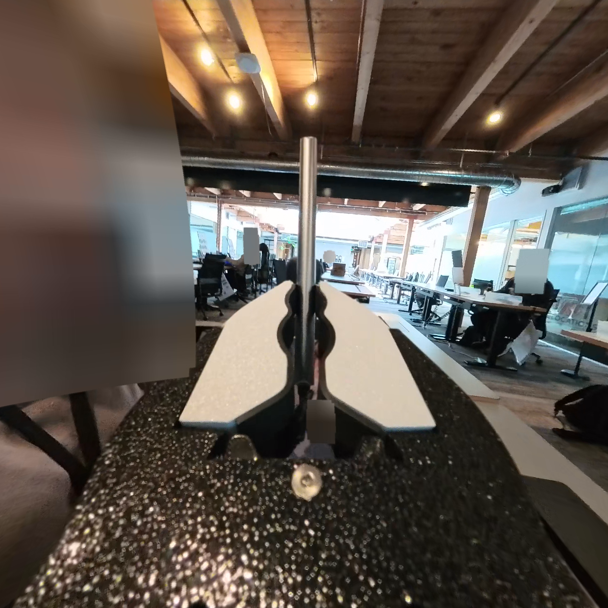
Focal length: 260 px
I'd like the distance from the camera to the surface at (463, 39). 105.1 inches
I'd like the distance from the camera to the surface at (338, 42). 112.4 inches
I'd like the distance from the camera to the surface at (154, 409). 2.6 inches
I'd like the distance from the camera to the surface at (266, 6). 99.4 inches
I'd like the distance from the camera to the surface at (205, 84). 148.5 inches
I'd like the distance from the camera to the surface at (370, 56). 99.2 inches
